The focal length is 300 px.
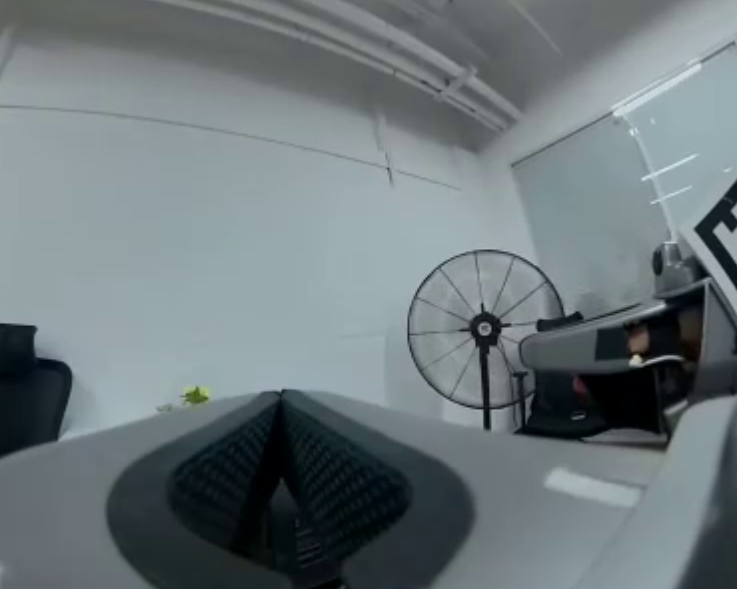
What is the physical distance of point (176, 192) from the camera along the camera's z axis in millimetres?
1113

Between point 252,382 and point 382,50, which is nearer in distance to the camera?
point 252,382

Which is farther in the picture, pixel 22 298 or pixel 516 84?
pixel 516 84

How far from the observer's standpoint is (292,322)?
141.2 centimetres

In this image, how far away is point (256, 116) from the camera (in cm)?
145.2

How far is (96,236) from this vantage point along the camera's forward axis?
0.873 meters

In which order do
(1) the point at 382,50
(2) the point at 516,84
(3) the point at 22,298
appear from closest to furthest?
1. (3) the point at 22,298
2. (1) the point at 382,50
3. (2) the point at 516,84

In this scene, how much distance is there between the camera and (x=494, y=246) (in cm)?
277.1

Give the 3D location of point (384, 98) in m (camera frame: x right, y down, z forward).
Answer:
(0.213, -1.643, 2.273)

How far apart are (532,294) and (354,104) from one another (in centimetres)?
175.7

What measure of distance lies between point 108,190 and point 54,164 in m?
0.294

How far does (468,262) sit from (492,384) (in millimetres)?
680

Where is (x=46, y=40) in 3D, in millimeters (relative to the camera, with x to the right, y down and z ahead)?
(-1662, -1363, 640)

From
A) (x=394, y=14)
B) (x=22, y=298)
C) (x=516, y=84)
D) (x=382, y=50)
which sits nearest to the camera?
(x=22, y=298)

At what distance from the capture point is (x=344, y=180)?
177.9 cm

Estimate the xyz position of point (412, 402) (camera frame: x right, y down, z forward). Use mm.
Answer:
(274, 641, 1830)

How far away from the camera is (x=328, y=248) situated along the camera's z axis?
1.613 meters

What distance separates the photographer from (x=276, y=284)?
1.383 m

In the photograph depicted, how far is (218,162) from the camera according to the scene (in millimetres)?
1266

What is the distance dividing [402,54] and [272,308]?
6.146 ft

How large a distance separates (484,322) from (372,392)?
69.3cm

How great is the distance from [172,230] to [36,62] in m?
1.285

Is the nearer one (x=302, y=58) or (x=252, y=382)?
(x=252, y=382)
